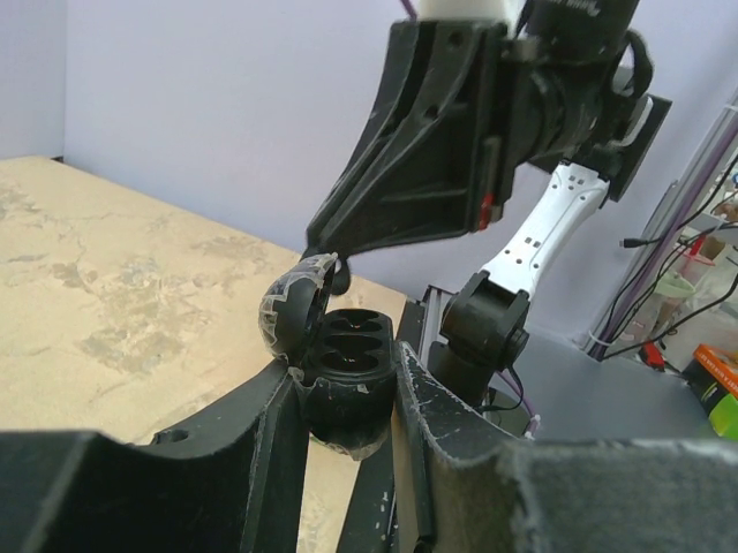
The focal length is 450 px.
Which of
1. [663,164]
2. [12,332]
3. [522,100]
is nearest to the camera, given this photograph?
[522,100]

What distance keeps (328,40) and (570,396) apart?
0.635m

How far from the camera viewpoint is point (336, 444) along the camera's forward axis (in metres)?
0.110

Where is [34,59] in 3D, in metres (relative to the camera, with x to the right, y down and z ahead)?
(-0.551, -0.356, 0.716)

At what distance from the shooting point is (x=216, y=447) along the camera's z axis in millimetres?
67

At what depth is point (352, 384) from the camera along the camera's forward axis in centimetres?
10.6

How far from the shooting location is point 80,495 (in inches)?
1.26

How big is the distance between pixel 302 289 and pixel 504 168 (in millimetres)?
151

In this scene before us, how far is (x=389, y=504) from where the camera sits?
15.27 inches

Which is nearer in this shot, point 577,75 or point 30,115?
point 577,75

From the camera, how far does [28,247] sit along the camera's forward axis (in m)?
0.539

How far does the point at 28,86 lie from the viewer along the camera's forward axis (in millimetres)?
726

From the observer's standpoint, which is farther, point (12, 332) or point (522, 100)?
point (12, 332)

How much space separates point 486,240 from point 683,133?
318 millimetres

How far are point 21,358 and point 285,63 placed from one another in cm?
54.7

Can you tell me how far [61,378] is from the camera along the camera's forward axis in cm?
38.8

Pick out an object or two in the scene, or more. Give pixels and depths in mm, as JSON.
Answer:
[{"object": "black charging case", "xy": [349, 366], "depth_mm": 120}]

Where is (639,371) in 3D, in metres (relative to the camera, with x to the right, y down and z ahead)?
(0.456, 0.158, 0.772)
